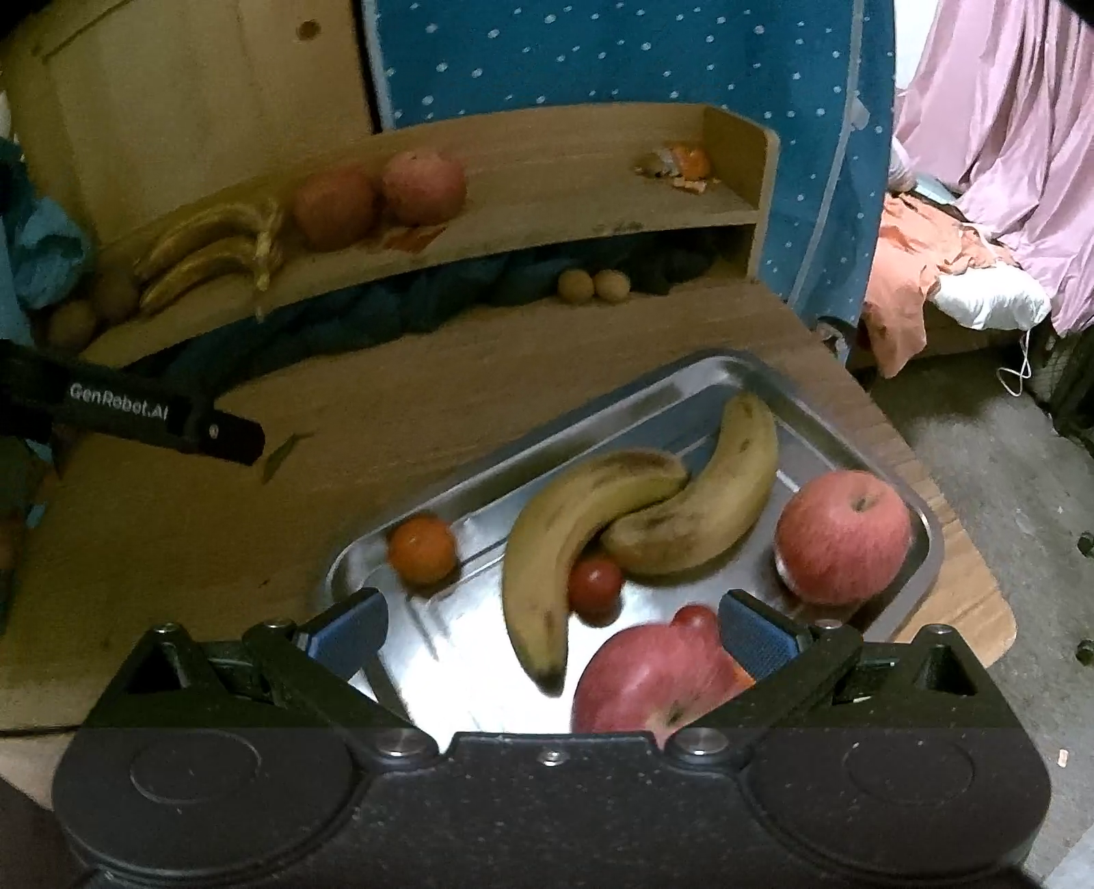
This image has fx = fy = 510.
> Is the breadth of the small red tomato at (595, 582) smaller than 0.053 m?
Yes.
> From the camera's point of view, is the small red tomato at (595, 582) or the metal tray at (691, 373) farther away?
metal tray
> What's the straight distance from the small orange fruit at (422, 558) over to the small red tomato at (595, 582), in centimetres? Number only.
8.0
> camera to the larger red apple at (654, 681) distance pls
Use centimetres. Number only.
16.1
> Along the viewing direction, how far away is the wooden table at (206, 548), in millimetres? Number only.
261
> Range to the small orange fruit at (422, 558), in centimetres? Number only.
23.0
